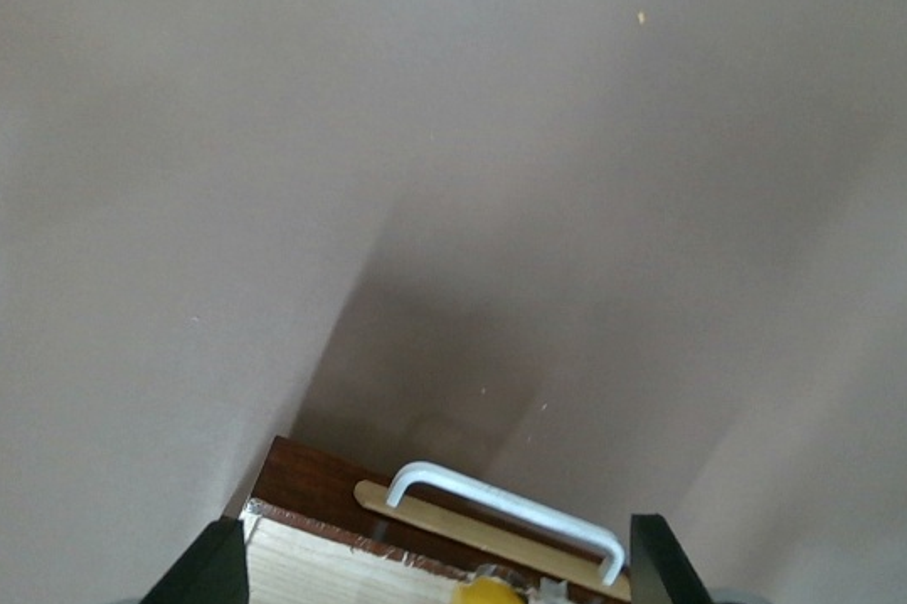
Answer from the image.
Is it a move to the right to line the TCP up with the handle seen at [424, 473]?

No

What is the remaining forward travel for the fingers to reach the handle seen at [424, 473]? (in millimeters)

236

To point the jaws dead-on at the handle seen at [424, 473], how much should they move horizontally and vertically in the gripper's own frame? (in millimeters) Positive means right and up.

[-24, -82]

